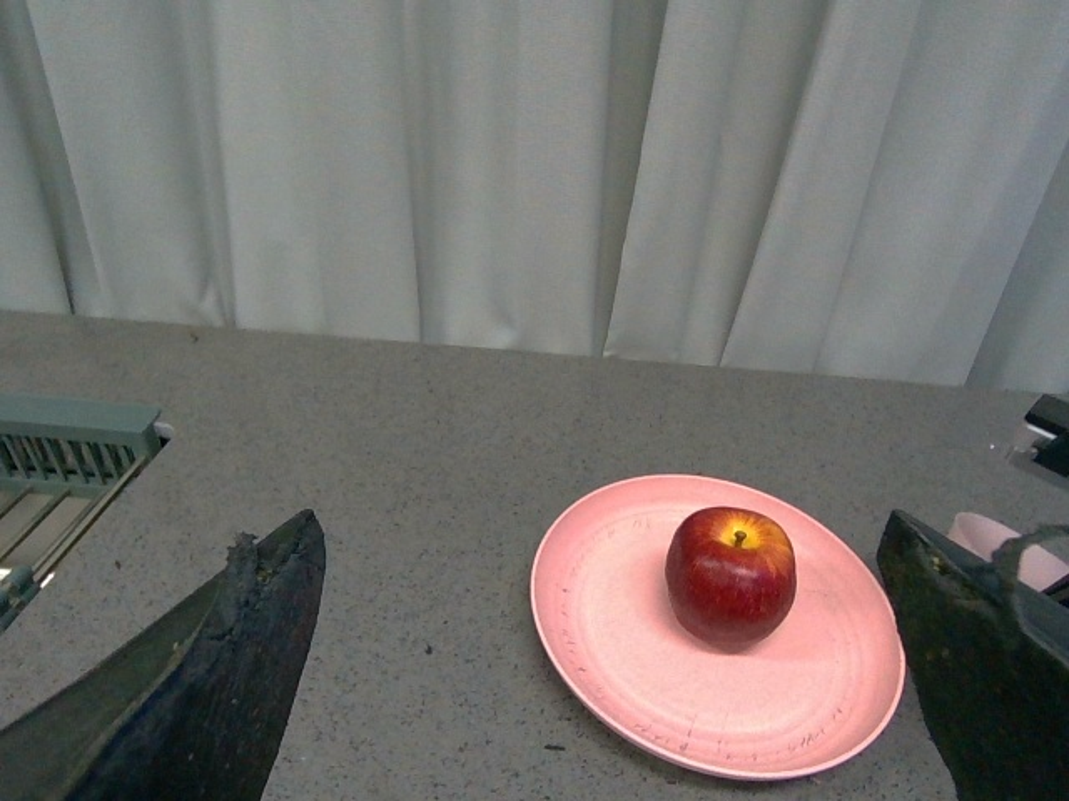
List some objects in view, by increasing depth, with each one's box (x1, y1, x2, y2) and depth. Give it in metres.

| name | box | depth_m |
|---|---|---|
| red apple | [665, 507, 797, 647] | 0.377 |
| pink plate | [531, 476, 905, 779] | 0.388 |
| gray curtain | [0, 0, 1069, 392] | 0.609 |
| gray dish rack | [0, 394, 167, 632] | 0.612 |

